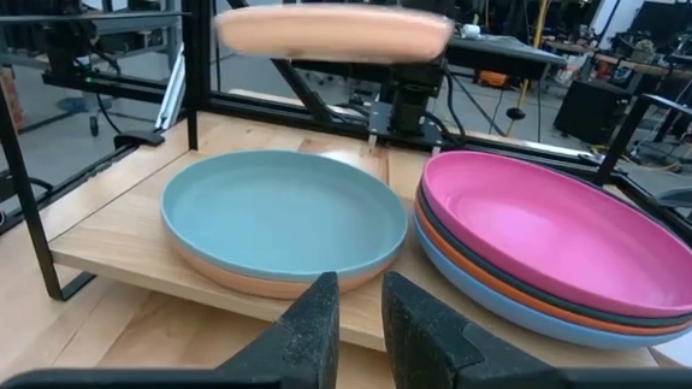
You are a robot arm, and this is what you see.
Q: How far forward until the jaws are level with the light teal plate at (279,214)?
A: 8.3 inches
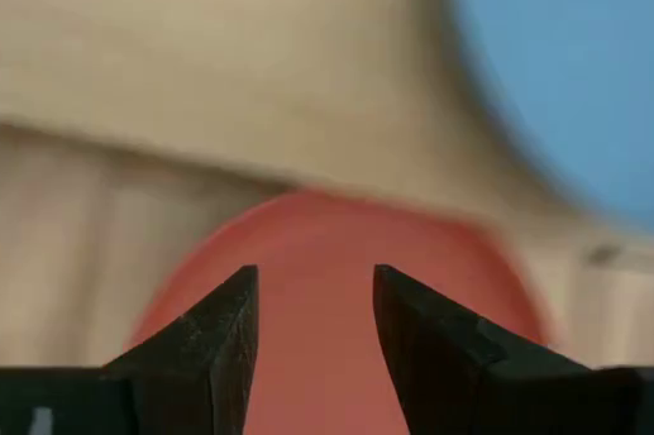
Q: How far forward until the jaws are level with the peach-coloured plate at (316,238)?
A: 3.0 inches
